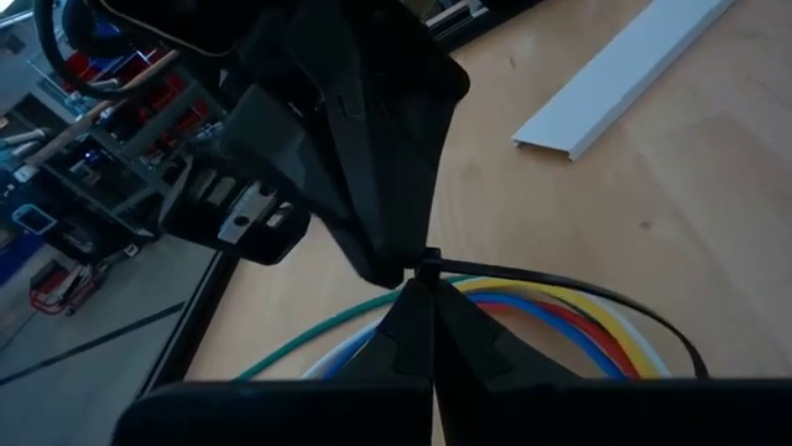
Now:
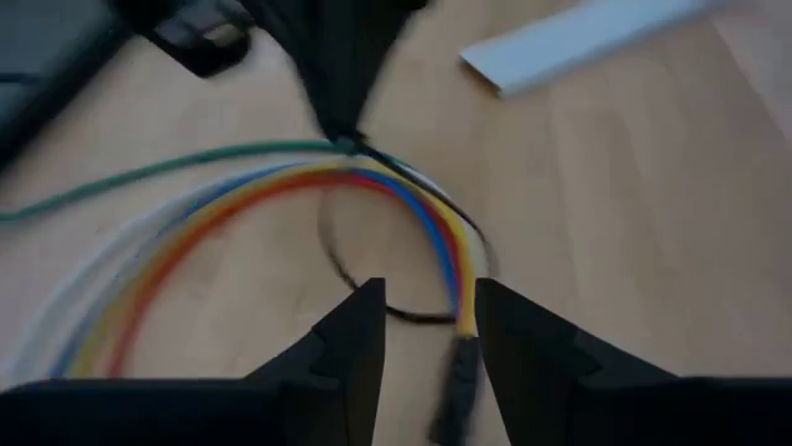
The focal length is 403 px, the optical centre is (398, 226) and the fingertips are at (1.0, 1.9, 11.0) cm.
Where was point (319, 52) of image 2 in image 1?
[354, 206]
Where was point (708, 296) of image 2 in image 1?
out of view
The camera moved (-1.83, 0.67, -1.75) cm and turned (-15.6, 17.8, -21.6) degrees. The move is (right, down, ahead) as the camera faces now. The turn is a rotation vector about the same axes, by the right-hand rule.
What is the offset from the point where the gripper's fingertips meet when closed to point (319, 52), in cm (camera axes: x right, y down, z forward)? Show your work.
Same point in image 1: (354, 206)
Lens distortion: small
Corrected for the turn = (354, 206) rotated by (15.6, -17.8, 21.6) degrees = (249, 43)
Disparity in x = 249 - 319 = -70 px
Pixels from centre = 249 - 398 = -149 px
Depth = (focal length * move right - pixels from centre * move ahead) / disparity = (403 * (-1.83) - (-149) * (-1.75)) / (-70) = (-737.49 - 260.75) / (-70) = -998.24 / (-70) = 14.3 cm
Right of the camera = (x - centre x) * depth / focal length = (319 - 398) * 14.3 / 403 = -2.8 cm
Down from the camera = (y - centre y) * depth / focal length = (52 - 226) * 14.3 / 403 = -6.2 cm
Offset = (right, down, depth) - fingertips = (-2.8, -6.2, 14.3) - (1.0, 1.9, 11.0) = (-3.8, -8.1, 3.3) cm
Would the fingertips close on that exact spot? no
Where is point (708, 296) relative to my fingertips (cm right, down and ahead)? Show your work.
Same point in image 1: out of view, so can't triangulate
Estimated depth: about 17.8 cm
Right of the camera: about 13.9 cm
Down from the camera: about 3.1 cm
Offset = (right, down, depth) - fingertips = (13.9, 3.1, 17.8) - (1.0, 1.9, 11.0) = (12.9, 1.2, 6.8) cm
Would the fingertips close on that exact spot? no
